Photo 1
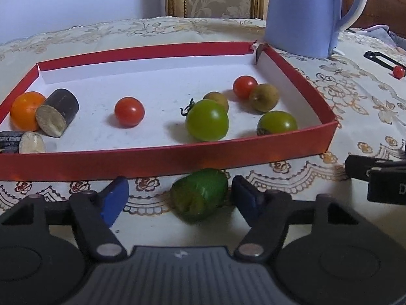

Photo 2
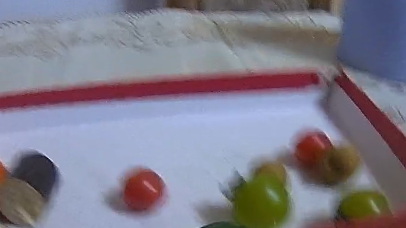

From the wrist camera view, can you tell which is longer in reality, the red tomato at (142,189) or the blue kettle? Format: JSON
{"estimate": "blue kettle"}
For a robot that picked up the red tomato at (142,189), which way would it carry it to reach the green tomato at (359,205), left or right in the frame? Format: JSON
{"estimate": "right"}
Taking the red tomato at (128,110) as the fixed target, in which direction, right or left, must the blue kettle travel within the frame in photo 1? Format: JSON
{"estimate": "left"}
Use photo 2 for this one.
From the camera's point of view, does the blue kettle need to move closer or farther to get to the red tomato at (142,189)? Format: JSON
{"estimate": "closer"}
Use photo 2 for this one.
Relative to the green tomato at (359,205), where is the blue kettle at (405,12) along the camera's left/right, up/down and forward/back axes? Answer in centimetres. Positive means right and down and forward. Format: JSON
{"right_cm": 12.6, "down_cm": -16.9, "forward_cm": 19.5}
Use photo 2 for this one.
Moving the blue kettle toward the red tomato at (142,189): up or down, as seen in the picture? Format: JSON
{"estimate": "down"}
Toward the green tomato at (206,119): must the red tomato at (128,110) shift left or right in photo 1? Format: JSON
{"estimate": "right"}
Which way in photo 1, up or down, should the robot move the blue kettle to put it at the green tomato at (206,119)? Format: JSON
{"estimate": "down"}
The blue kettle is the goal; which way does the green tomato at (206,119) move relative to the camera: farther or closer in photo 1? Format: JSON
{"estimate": "farther"}
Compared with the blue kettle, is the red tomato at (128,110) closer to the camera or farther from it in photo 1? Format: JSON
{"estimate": "closer"}
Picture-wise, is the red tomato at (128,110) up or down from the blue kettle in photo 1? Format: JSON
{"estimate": "down"}
